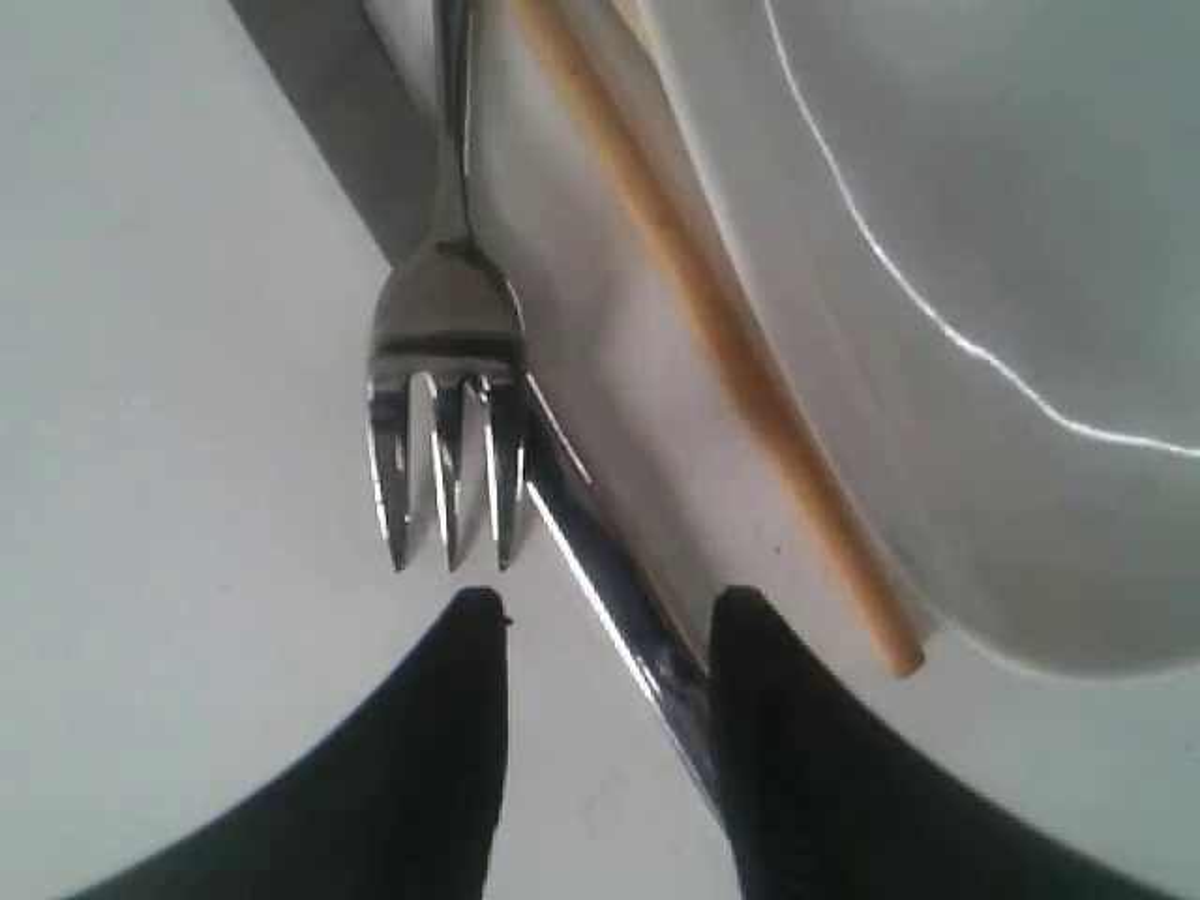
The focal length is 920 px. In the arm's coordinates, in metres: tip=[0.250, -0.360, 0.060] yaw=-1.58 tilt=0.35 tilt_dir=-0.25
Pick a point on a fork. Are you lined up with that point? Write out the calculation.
Fork: at (447, 359)
Spot straight below the gripper: (591, 601)
Error right in the image ≈ -0.022 m
Error up in the image ≈ 0.039 m
Image right, in the arm's axes = (cos(yaw), sin(yaw)) = (cos(-1.58), sin(-1.58)) = (-0.009, -1.000)
Image up, in the arm's axes = (-sin(yaw), cos(yaw)) = (1.000, -0.009)
Move = error right × image right + error up × image up = -0.022 × (-0.009, -1.000) + 0.039 × (1.000, -0.009) = (0.039, 0.022) m
New position = tip + move = (0.250, -0.360) + (0.039, 0.022) = (0.289, -0.338) m
Distance to move = √(0.039² + 0.022²) = 0.045 m
Lined up (within 0.02 m)? 0.045 ≥ 0.02, so no
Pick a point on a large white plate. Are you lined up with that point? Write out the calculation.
Large white plate: at (975, 263)
Spot straight below the gripper: (591, 601)
Error right in the image ≈ 0.063 m
Error up in the image ≈ 0.056 m
Image right, in the arm's axes = (cos(yaw), sin(yaw)) = (cos(-1.58), sin(-1.58)) = (-0.009, -1.000)
Image up, in the arm's axes = (-sin(yaw), cos(yaw)) = (1.000, -0.009)
Move = error right × image right + error up × image up = 0.063 × (-0.009, -1.000) + 0.056 × (1.000, -0.009) = (0.055, -0.064) m
New position = tip + move = (0.250, -0.360) + (0.055, -0.064) = (0.305, -0.424) m
Distance to move = √(0.055² + (-0.064)²) = 0.084 m
Lined up (within 0.02 m)? 0.084 ≥ 0.02, so no
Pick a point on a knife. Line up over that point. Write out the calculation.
Knife: at (597, 535)
Spot straight below the gripper: (591, 601)
Error right in the image ≈ 0.001 m
Error up in the image ≈ 0.011 m
Image right, in the arm's axes = (cos(yaw), sin(yaw)) = (cos(-1.58), sin(-1.58)) = (-0.009, -1.000)
Image up, in the arm's axes = (-sin(yaw), cos(yaw)) = (1.000, -0.009)
Move = error right × image right + error up × image up = 0.001 × (-0.009, -1.000) + 0.011 × (1.000, -0.009) = (0.011, -0.001) m
New position = tip + move = (0.250, -0.360) + (0.011, -0.001) = (0.261, -0.361) m
Distance to move = √(0.011² + (-0.001)²) = 0.011 m
Already lined up (within 0.02 m)? 0.011 < 0.02, so yes
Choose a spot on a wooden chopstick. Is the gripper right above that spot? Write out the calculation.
Wooden chopstick: at (722, 329)
Spot straight below the gripper: (591, 601)
Error right in the image ≈ 0.022 m
Error up in the image ≈ 0.044 m
Image right, in the arm's axes = (cos(yaw), sin(yaw)) = (cos(-1.58), sin(-1.58)) = (-0.009, -1.000)
Image up, in the arm's axes = (-sin(yaw), cos(yaw)) = (1.000, -0.009)
Move = error right × image right + error up × image up = 0.022 × (-0.009, -1.000) + 0.044 × (1.000, -0.009) = (0.044, -0.022) m
New position = tip + move = (0.250, -0.360) + (0.044, -0.022) = (0.294, -0.382) m
Distance to move = √(0.044² + (-0.022)²) = 0.049 m
Lined up (within 0.02 m)? 0.049 ≥ 0.02, so no
